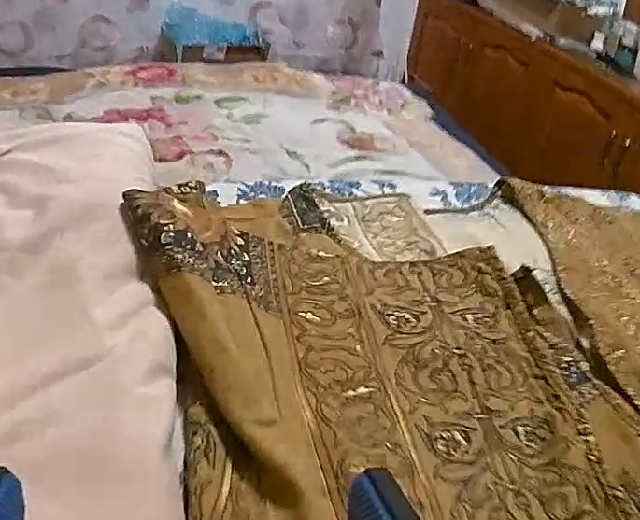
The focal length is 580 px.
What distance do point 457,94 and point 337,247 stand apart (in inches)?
77.65

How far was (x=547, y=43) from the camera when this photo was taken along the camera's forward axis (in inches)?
65.30

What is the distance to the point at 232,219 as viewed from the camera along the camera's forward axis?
318mm

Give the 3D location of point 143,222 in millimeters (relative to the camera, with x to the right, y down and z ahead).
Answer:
(-75, -17, 239)

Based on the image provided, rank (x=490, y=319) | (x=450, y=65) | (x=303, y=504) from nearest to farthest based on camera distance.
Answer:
(x=303, y=504) < (x=490, y=319) < (x=450, y=65)

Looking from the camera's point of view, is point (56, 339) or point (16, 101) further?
point (16, 101)

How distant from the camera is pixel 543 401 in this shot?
0.25m

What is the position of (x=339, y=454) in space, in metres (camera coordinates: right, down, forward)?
(0.009, 0.070, 0.202)

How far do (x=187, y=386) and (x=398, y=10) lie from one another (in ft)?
7.54

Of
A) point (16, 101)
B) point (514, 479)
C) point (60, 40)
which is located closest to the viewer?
point (514, 479)

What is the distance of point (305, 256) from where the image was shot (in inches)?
11.54

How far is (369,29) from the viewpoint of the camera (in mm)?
2151

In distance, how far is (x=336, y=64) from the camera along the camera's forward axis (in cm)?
218.2

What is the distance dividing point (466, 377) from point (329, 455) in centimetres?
8.5

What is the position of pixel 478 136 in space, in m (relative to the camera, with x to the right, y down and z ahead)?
(0.592, -0.452, 2.026)

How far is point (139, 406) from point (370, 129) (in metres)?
1.17

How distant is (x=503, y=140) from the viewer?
190.4 centimetres

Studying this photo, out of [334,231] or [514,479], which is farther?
[334,231]

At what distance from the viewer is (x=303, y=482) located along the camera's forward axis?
188 millimetres

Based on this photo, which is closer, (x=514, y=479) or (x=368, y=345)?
(x=514, y=479)

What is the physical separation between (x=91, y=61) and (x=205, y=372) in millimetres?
1959

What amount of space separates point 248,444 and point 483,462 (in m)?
0.10

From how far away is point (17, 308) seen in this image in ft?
0.65
